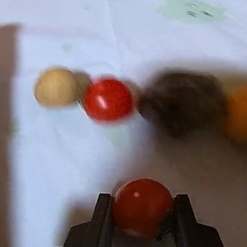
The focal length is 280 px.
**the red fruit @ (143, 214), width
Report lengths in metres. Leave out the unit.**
0.023

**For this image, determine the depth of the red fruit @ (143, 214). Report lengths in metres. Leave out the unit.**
0.105

